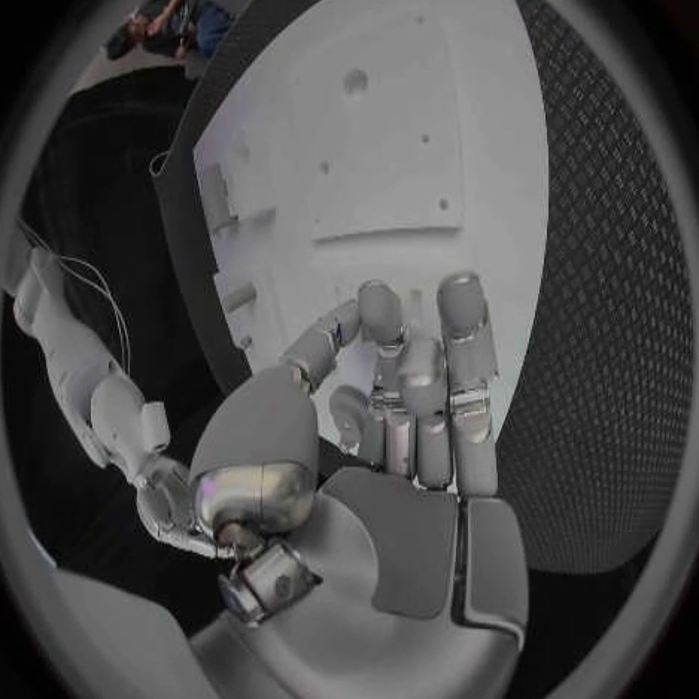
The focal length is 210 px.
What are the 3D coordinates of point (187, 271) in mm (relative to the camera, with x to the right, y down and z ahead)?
(-382, -147, 374)

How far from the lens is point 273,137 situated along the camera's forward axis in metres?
0.13

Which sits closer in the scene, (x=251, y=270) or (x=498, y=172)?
(x=498, y=172)

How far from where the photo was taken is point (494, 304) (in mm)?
103

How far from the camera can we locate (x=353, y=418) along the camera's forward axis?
19.2 centimetres

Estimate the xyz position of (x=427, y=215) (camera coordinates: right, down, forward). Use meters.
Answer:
(0.043, -0.060, 0.099)

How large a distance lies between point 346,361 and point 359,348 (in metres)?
0.02

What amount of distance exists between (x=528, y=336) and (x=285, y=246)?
0.649ft

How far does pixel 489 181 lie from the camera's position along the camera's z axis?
0.08 metres

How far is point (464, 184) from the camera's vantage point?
0.09m

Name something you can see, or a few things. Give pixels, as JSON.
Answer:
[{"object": "board", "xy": [437, 87]}]

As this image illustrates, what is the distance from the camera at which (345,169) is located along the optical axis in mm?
110

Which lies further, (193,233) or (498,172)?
(193,233)

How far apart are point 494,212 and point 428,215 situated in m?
0.04

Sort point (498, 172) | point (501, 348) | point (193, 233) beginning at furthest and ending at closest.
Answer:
1. point (193, 233)
2. point (501, 348)
3. point (498, 172)

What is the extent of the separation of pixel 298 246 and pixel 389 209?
88mm

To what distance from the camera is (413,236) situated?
0.373 ft

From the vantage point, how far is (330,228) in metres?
0.13
